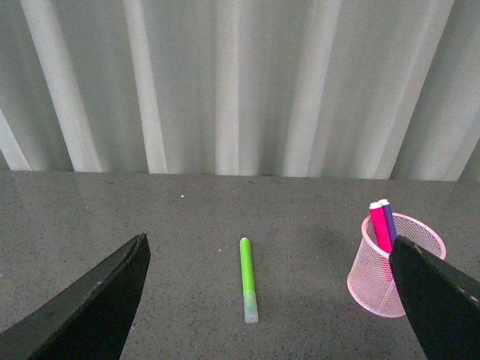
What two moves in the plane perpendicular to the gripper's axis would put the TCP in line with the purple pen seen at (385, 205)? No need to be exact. 6 inches to the right / 5 inches down
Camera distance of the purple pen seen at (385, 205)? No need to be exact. 14 inches
